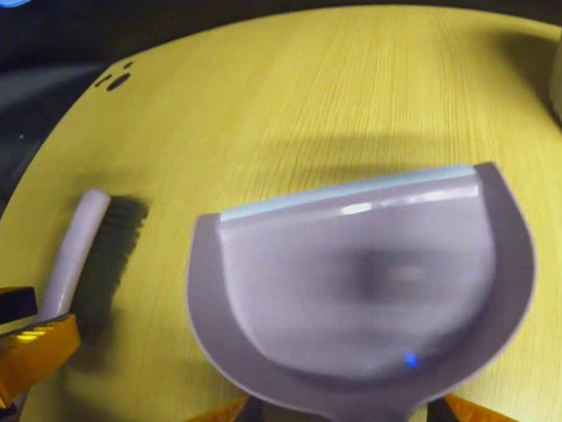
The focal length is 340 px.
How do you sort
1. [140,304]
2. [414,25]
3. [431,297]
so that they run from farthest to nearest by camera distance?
[414,25] > [140,304] > [431,297]

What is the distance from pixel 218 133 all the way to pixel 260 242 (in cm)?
14.9

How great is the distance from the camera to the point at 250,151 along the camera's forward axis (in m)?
0.268

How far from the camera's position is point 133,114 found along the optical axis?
1.215 ft

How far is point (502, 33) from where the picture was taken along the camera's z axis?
0.937 feet

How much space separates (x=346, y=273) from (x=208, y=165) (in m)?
0.163

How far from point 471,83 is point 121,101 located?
1.395ft

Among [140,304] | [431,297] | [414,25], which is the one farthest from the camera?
[414,25]

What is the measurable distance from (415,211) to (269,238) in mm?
87

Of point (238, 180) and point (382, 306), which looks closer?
point (382, 306)

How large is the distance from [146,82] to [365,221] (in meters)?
0.394

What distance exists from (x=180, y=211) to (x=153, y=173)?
68mm

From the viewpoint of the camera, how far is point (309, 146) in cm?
25.3

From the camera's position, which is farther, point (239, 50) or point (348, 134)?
point (239, 50)

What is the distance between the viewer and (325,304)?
172mm

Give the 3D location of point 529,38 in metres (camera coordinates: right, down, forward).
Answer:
(0.288, -0.272, 0.274)

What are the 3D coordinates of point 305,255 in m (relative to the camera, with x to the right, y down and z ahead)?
(0.014, 0.029, 0.186)

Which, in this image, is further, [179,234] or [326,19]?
[326,19]

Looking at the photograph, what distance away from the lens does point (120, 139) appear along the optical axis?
34.9 cm

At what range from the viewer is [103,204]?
240mm

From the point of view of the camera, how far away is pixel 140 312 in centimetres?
22.1

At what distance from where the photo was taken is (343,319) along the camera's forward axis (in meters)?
0.165

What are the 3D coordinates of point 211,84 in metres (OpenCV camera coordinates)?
(-0.083, -0.162, 0.344)
